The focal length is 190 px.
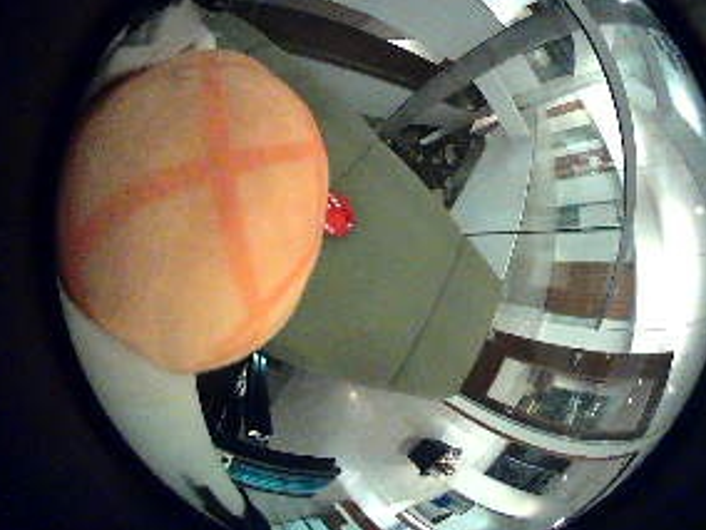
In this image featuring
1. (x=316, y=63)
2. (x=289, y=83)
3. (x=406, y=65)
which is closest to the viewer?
(x=289, y=83)

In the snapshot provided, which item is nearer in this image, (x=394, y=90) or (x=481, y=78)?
(x=481, y=78)

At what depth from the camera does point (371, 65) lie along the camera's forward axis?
259.9 cm

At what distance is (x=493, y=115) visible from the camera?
3266mm

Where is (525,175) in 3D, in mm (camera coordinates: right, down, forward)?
(2892, -1421, 2062)

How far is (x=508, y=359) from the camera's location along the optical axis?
1.369 m

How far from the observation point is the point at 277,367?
2.024 feet

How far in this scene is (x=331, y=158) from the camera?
50.2 centimetres

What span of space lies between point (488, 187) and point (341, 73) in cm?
386.5

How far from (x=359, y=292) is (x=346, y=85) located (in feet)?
15.110

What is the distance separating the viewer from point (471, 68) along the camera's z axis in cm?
186.9

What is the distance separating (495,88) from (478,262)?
4461 mm

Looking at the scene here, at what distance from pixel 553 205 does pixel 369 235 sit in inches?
124.67

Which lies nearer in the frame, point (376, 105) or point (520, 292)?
point (520, 292)

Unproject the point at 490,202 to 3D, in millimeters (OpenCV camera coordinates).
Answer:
(2285, -978, 2466)

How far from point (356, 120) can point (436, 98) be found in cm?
458.0

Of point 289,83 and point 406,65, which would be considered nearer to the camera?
point 289,83

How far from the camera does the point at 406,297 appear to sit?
65.1cm

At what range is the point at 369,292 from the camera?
0.593 m

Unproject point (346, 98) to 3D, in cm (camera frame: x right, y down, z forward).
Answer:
(-33.1, -375.1, 329.1)

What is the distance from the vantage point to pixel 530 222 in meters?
1.870

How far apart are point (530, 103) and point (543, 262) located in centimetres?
514.7

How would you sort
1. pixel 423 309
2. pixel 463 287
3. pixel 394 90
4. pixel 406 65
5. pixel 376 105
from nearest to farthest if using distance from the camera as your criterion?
1. pixel 423 309
2. pixel 463 287
3. pixel 406 65
4. pixel 394 90
5. pixel 376 105
